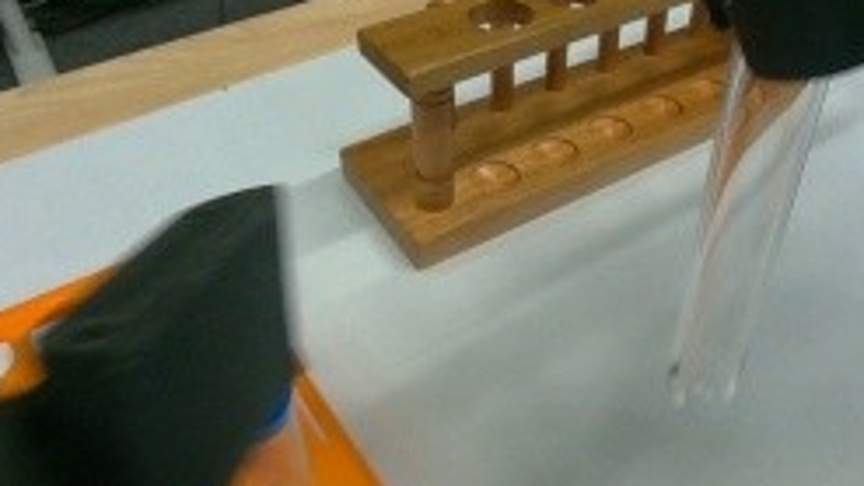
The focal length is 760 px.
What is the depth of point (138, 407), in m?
0.06
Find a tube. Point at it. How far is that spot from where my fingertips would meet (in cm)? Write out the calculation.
Where the fingertips would meet: pixel (586, 254), depth: about 11.4 cm
Tube: pixel (743, 239), depth: about 11.8 cm
Forward = object depth - fingertip depth = 11.8 - 11.4 = 0.4 cm
Right of the fingertips: about 2.5 cm
Down from the fingertips: about -0.2 cm
Straight-line distance = sqrt(forward^2 + right^2 + down^2) = sqrt(0.4^2 + 2.5^2 + (-0.2)^2) = 2.5 cm
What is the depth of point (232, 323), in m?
0.08
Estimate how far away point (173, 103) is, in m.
0.40
